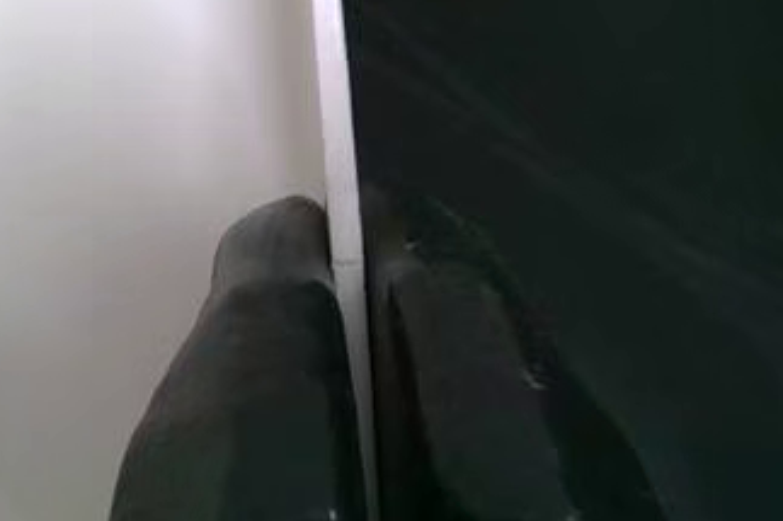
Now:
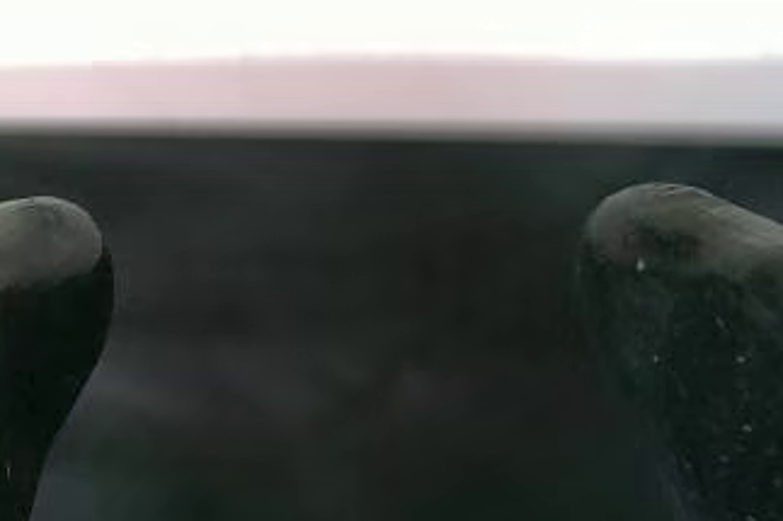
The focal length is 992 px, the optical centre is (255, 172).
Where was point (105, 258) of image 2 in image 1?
on the gripper
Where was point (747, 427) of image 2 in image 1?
on the gripper
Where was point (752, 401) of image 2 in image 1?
on the gripper
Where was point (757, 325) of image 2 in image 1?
on the gripper
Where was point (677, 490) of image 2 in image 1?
on the gripper
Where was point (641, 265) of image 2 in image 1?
on the gripper
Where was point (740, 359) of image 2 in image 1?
on the gripper
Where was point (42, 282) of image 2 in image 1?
on the gripper
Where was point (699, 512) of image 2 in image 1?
on the gripper
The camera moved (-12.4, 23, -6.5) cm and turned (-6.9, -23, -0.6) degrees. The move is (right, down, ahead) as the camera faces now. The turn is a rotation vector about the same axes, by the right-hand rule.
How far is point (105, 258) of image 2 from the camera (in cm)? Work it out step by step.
Match in image 1: it moves with the camera, so can't triangulate
Estimated depth ~ 9.8 cm
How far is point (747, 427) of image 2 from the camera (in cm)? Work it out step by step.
Match in image 1: it moves with the camera, so can't triangulate
Estimated depth ~ 7.3 cm
